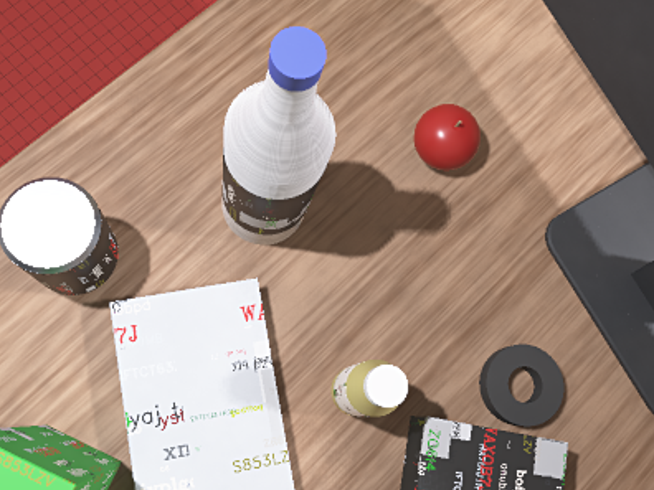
The direct distance between the bottle at <278, 142> and the surface at <479, 467> works out to 32.2 cm.
The direct distance between the book at <200, 401> and the surface at <633, 109> works out to 43.9 cm.
The direct distance between the surface at <93, 114> and the surface at <217, 454> works out to 32.4 cm.
The direct distance between the surface at <210, 378> and the surface at <126, 342> works out to 7.5 cm.
Looking at the bottle at <278, 142> and the book at <200, 401>, the camera sits closer to the bottle.
The distance between the lens and the surface at <479, 467> is 61.0 cm.
The surface at <210, 378> appears at a camera distance of 62.0 cm.
